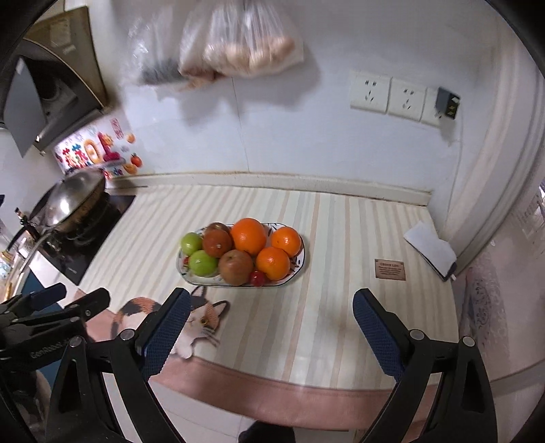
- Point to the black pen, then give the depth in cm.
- not visible
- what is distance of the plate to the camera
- 41 centimetres
